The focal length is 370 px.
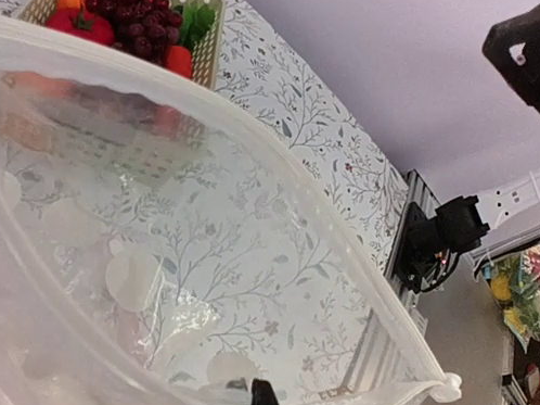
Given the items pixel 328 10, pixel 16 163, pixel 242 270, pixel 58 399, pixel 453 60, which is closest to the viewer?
pixel 58 399

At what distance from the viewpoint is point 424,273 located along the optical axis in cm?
60.4

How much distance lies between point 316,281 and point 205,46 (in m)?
0.31

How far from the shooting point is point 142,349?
0.28m

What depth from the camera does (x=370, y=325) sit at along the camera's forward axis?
1.414 ft

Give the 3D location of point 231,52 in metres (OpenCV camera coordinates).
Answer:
(-0.059, -0.237, 0.552)

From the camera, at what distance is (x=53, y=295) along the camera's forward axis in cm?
24.7

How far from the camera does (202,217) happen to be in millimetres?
367

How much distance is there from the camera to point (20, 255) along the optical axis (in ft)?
0.79

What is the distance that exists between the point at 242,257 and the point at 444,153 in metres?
0.56

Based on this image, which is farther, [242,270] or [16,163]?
[242,270]

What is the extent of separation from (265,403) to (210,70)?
358mm

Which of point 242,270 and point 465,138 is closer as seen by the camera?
point 242,270

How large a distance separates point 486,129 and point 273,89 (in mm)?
440

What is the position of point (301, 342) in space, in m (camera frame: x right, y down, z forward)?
(0.035, 0.147, 0.370)

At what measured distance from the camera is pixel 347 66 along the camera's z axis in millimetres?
719

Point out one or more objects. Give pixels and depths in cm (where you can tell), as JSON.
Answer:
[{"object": "pale zipper strip", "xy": [285, 172]}, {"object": "round red fruit", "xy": [85, 25], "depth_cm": 30.7}]

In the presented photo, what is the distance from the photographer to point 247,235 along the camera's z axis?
15.41 inches
